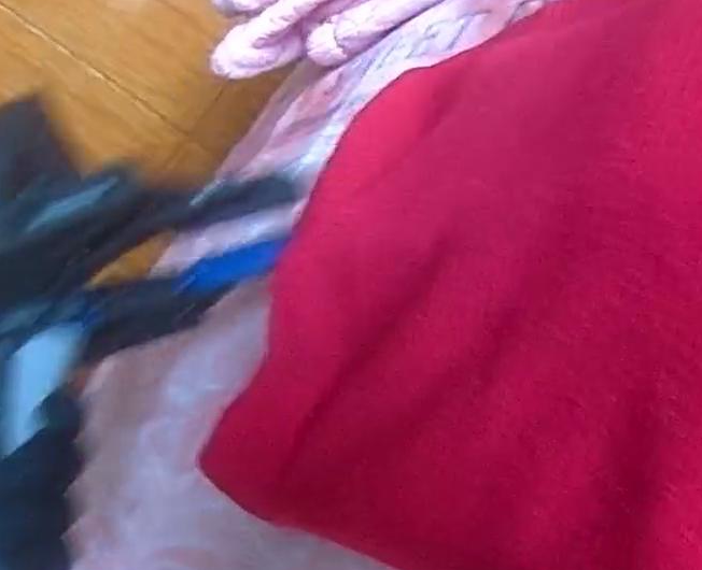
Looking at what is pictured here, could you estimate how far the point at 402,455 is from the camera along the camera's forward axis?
0.180m

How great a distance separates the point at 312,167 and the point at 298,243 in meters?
0.179

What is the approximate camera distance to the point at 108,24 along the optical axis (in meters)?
1.594

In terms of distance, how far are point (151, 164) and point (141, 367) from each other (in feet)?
4.265

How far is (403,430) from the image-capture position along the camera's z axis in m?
0.184

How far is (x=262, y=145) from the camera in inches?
24.22

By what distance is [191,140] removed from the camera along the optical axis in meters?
1.722

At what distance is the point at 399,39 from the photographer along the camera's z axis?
1.601ft

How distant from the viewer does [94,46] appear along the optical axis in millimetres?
1577

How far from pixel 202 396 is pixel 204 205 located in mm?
142

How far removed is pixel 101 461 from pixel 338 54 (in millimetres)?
375

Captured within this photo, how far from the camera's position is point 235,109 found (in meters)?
1.777

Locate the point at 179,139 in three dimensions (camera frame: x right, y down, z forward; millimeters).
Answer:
(-463, -403, 1706)

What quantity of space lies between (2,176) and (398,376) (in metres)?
0.181

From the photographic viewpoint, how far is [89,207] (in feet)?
0.726

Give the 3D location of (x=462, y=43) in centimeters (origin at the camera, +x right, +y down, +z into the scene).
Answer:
(6.2, -15.5, 39.6)

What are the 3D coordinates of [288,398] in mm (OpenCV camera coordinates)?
(-23, 41, 240)

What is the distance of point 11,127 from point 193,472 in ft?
0.616
